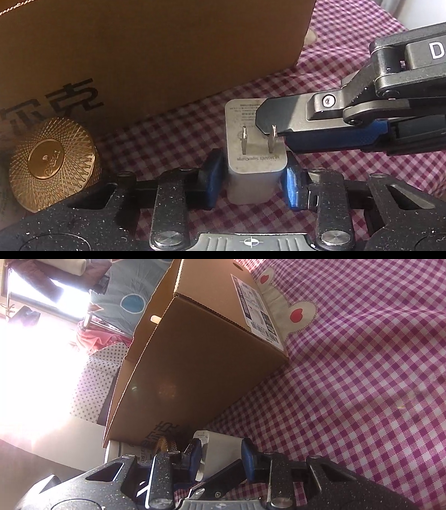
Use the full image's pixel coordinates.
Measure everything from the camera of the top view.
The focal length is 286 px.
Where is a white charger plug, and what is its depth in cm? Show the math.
Location: (255, 174)
Edges: (227, 152), (286, 151)
Size in pixels = √((286 - 227)² + (152 - 151)²) = 59 px
Real size ≈ 2.6 cm
Depth = focal length × real size / size in pixels = 286 × 2.6 / 59 = 12.6 cm
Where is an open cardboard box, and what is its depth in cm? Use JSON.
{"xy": [139, 38], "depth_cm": 13.4}
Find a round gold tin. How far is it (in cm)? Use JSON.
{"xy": [52, 162], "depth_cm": 11.1}
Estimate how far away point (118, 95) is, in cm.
15.4
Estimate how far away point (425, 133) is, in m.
0.13
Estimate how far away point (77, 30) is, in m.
0.11
